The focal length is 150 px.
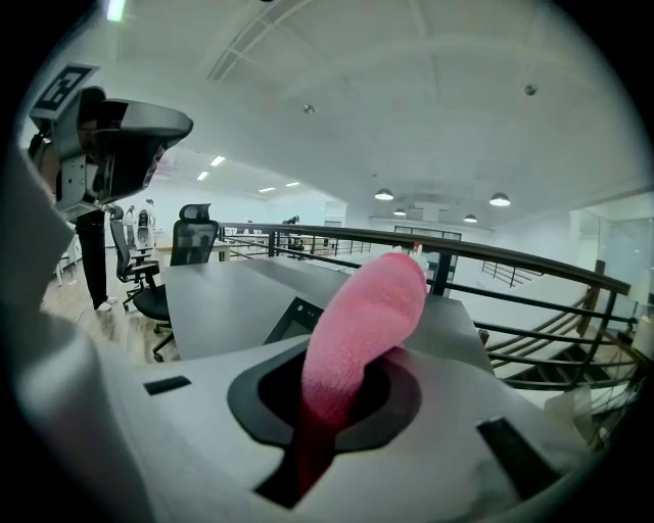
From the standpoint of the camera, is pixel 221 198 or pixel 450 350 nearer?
pixel 450 350

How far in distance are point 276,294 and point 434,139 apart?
4.287 m

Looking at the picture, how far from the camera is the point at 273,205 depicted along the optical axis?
7570 mm

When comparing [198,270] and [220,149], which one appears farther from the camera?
[220,149]

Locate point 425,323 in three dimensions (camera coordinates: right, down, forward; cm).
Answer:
(29.3, 19.4, 40.0)

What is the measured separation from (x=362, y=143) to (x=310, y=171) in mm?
1500

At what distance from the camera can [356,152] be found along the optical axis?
3.732 m

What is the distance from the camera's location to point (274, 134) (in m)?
2.520

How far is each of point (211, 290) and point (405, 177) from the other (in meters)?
5.684

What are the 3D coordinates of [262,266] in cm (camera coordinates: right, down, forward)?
(-38.0, 4.3, 85.5)

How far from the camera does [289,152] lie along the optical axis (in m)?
2.976

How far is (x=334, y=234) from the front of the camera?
101.4 centimetres

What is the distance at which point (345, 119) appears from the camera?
2.597 metres

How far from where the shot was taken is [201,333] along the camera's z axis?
257 millimetres

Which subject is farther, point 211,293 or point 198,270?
point 198,270

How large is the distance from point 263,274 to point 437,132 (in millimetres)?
4102

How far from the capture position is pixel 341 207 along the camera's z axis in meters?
6.258
